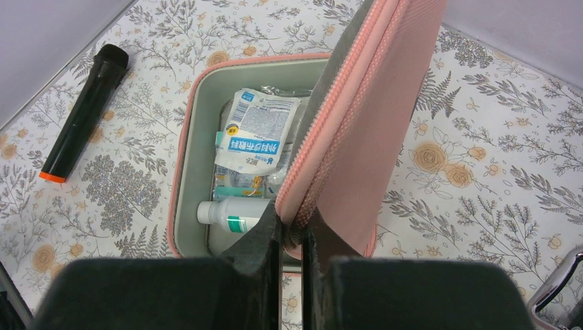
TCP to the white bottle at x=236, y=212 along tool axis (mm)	107
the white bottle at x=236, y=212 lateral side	left
